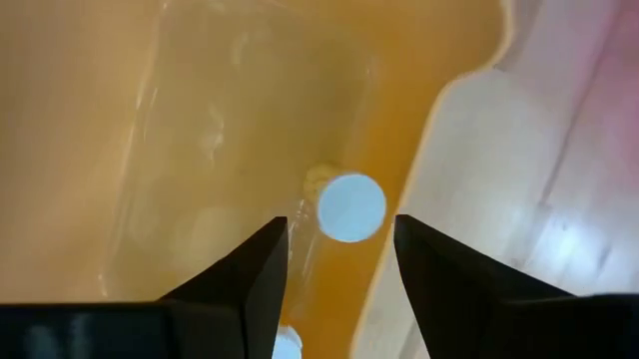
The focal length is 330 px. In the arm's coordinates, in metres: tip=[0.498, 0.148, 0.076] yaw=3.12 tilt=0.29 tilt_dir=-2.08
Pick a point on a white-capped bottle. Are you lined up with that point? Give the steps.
White-capped bottle: pixel (350, 207)
Where the gripper would land: (342, 223)
Gap right in the image ≈ 0.003 m
Gap up in the image ≈ 0.006 m
Image right, in the arm's axes = (cos(yaw), sin(yaw)) = (cos(3.12), sin(3.12)) = (-1.000, 0.022)
Image up, in the arm's axes = (-sin(yaw), cos(yaw)) = (-0.022, -1.000)
Move = gap right × image right + gap up × image up = 0.003 × (-1.000, 0.022) + 0.006 × (-0.022, -1.000) = (-0.003, -0.006) m
Goal = tip + move = (0.498, 0.148) + (-0.003, -0.006) = (0.495, 0.142) m
Distance to move = √((-0.003)² + (-0.006)²) = 0.007 m
Lined up (within 0.02 m)? 0.007 < 0.02, so yes
